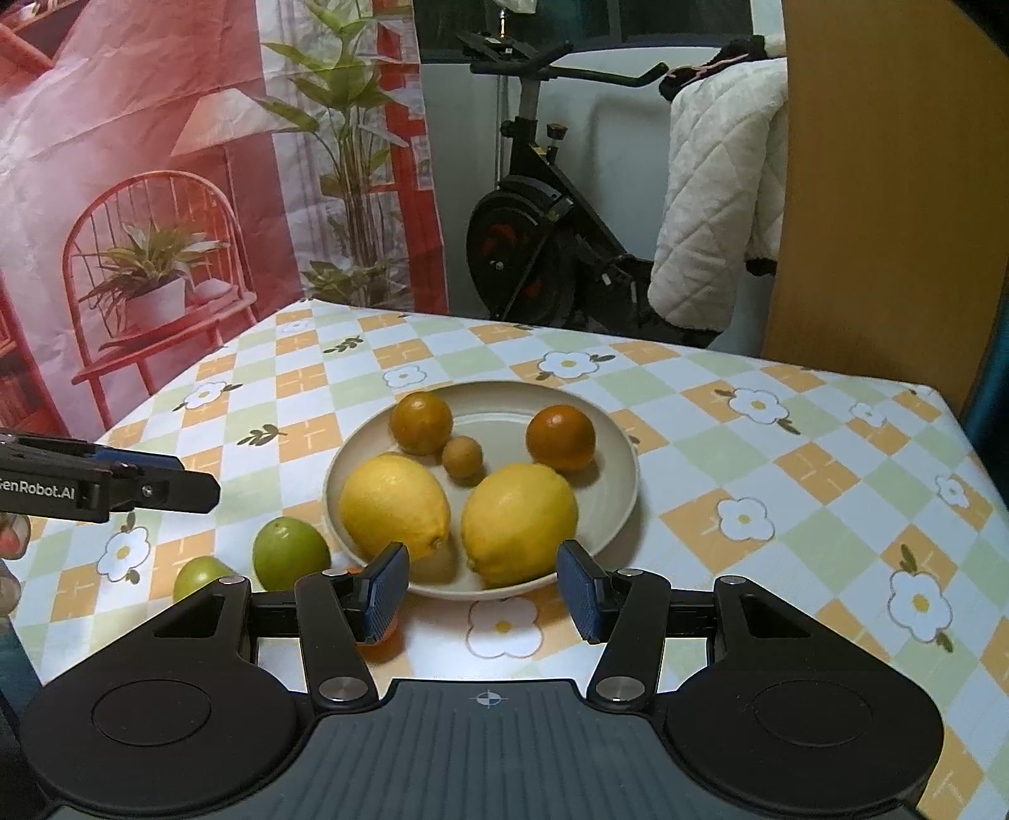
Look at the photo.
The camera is 21.3 cm above the table.
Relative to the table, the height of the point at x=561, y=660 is 0.0 cm.
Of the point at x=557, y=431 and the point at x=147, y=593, the point at x=147, y=593 is lower.
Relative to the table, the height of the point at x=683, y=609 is 13.2 cm.
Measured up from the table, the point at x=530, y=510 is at 5.2 cm.
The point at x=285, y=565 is 3.4 cm above the table.
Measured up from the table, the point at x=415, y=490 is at 5.1 cm.
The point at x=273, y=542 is 4.2 cm above the table.
